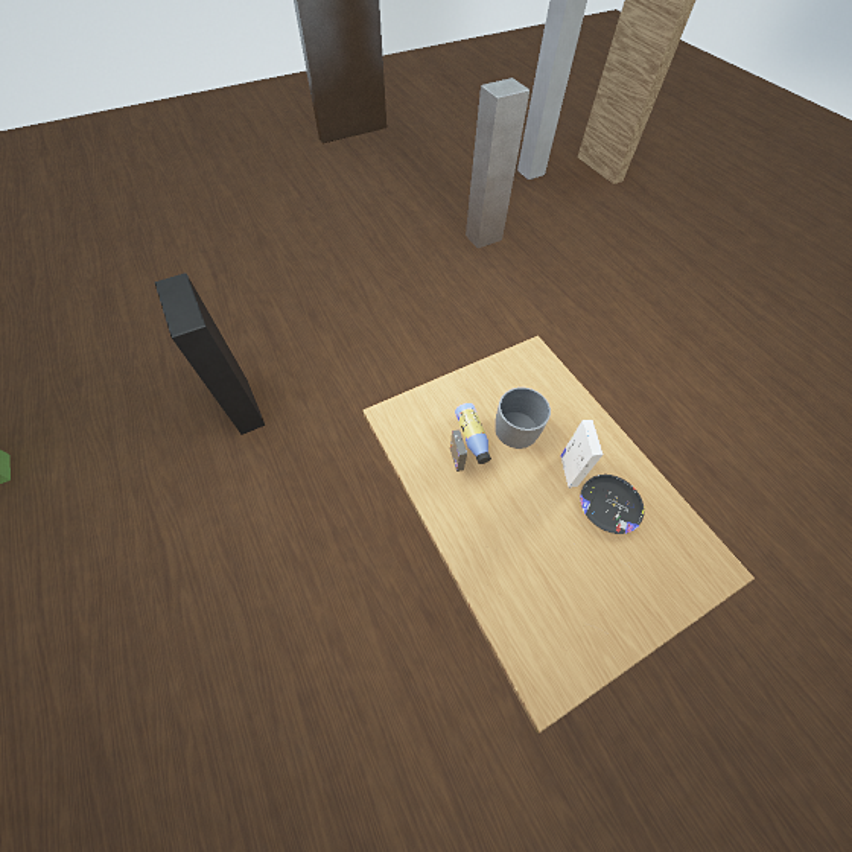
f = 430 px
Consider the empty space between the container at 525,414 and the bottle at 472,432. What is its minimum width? 29 mm
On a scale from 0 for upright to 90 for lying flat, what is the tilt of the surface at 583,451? 1 deg
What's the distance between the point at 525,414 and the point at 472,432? 160 mm
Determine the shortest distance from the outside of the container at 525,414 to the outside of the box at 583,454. 58 mm
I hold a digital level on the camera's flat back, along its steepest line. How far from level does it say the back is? 31 deg
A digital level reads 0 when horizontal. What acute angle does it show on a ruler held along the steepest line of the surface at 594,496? 2 deg
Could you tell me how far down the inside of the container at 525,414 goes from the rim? 88 mm
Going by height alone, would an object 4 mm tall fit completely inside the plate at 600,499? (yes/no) yes
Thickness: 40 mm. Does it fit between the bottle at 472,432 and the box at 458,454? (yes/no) no
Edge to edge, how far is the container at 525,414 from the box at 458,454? 93 mm
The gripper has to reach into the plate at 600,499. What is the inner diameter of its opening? 122 mm
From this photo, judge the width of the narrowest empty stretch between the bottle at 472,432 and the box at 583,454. 162 mm
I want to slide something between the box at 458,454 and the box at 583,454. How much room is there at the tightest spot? 220 mm
